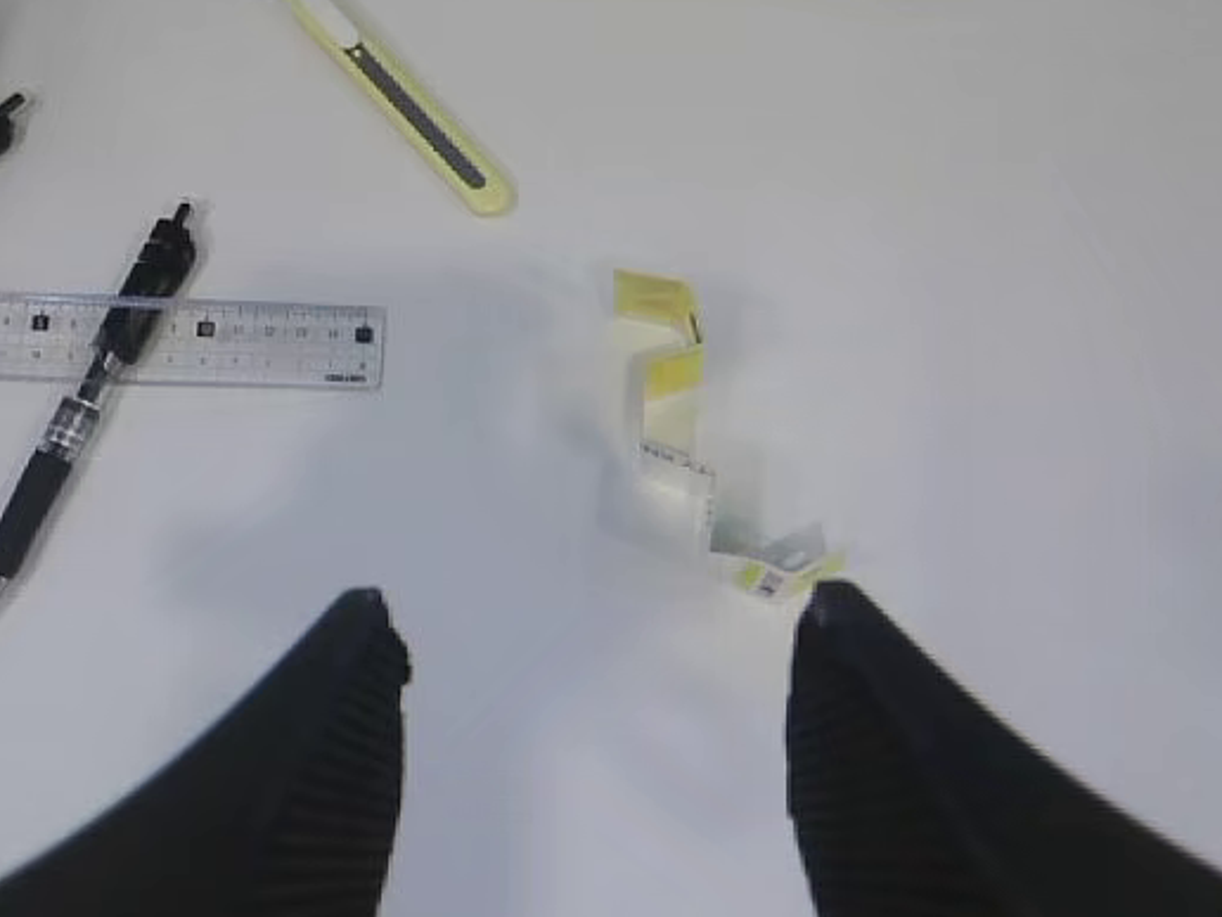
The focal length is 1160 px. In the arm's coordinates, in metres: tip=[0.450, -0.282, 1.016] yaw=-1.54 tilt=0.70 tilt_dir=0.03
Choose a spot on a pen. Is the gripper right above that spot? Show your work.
Pen: pixel (164, 264)
Going straight down, the gripper lands at: (572, 671)
Gap right in the picture ≈ -0.133 m
Gap up in the picture ≈ 0.132 m
Picture right, in the arm's axes = (cos(yaw), sin(yaw)) = (cos(-1.54), sin(-1.54)) = (0.031, -1.000)
Picture up, in the arm's axes = (-sin(yaw), cos(yaw)) = (1.000, 0.031)
Move = gap right * picture right + gap up * picture up = -0.133 * (0.031, -1.000) + 0.132 * (1.000, 0.031) = (0.128, 0.137) m
Goal = tip + move = (0.450, -0.282) + (0.128, 0.137) = (0.578, -0.145) m
Distance to move = sqrt(0.128^2 + 0.137^2) = 0.187 m
Lined up (within 0.02 m)? 0.187 >= 0.02, so no
